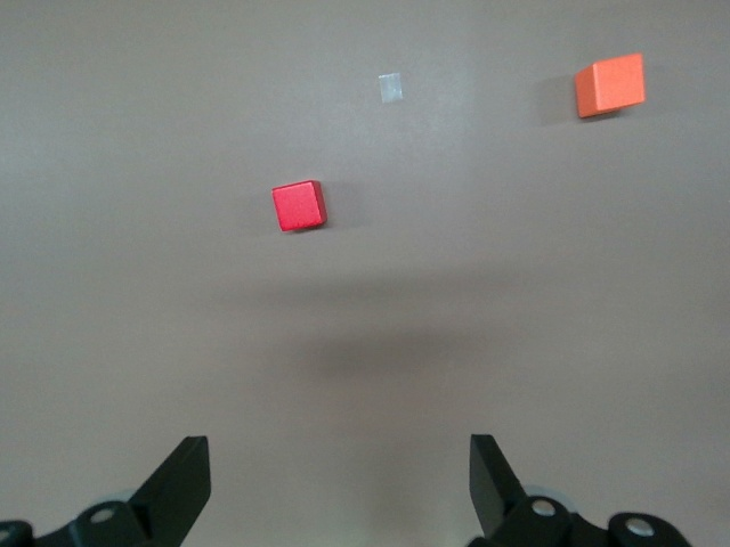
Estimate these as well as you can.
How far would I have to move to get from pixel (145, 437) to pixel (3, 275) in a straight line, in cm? 28 cm.
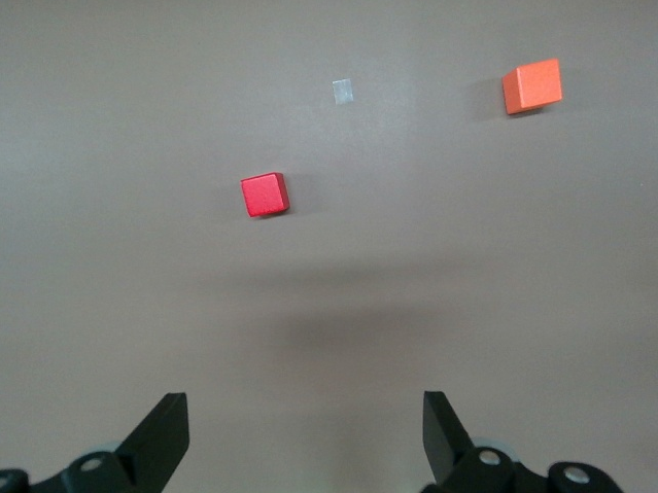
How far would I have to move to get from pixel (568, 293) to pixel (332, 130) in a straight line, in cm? 40 cm.
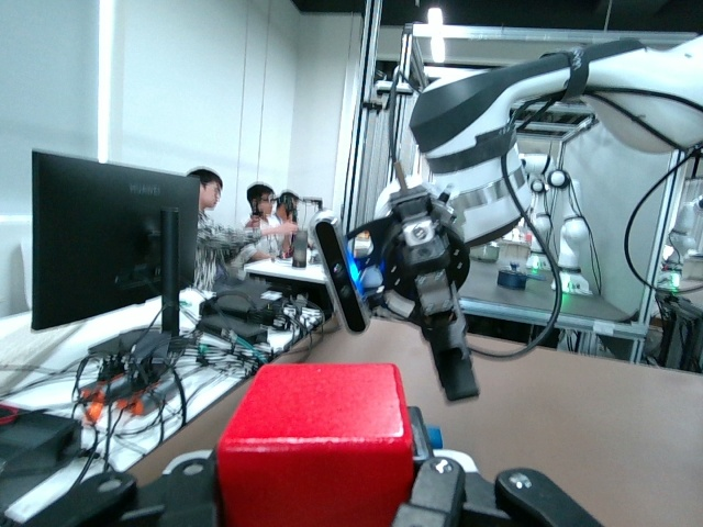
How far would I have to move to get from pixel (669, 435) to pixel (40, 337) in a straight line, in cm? 138 cm.
